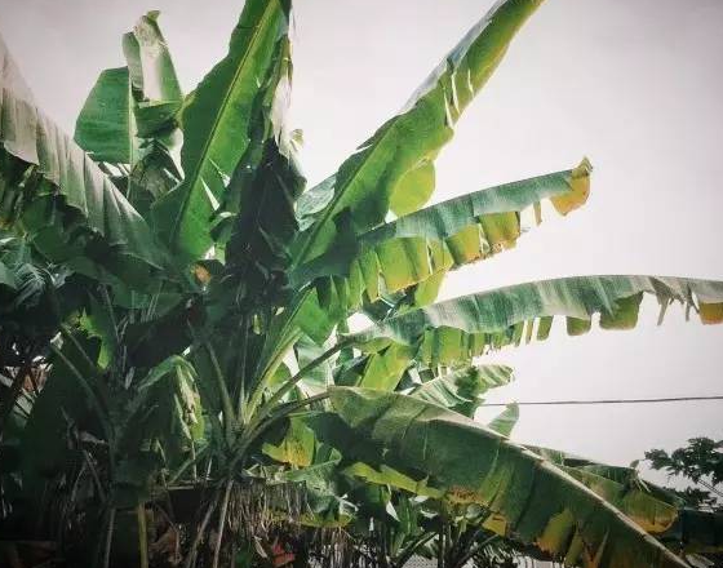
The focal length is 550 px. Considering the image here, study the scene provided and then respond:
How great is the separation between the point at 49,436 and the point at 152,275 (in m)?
1.97

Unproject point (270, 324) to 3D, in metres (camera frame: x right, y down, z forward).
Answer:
(-0.76, 0.34, 4.59)

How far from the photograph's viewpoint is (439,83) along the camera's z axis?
385 centimetres

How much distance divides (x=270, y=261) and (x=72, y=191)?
55.2 inches

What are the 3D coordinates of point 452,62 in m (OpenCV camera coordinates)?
(0.66, -1.61, 3.90)

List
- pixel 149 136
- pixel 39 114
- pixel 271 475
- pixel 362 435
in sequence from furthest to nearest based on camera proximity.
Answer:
pixel 271 475 > pixel 149 136 > pixel 362 435 > pixel 39 114

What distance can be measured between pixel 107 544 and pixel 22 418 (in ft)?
10.3

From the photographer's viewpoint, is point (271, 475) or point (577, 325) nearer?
point (577, 325)

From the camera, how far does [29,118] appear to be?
2.99 meters

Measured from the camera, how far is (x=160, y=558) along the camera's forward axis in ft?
13.6

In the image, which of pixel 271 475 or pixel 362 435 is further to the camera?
pixel 271 475

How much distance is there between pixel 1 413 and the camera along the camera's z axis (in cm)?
494

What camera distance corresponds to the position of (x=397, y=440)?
145 inches

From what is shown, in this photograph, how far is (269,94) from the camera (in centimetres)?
368

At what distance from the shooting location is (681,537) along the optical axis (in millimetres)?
5419

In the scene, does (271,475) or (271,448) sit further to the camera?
(271,475)

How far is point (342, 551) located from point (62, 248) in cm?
403

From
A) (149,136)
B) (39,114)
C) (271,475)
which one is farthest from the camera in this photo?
(271,475)

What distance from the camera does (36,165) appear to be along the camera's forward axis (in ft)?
9.83

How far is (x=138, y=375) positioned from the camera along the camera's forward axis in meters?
4.33

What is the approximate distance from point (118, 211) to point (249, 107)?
127 centimetres

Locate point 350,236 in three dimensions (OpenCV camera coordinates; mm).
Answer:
(-86, -368, 4224)

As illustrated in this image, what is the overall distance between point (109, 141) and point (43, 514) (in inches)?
132
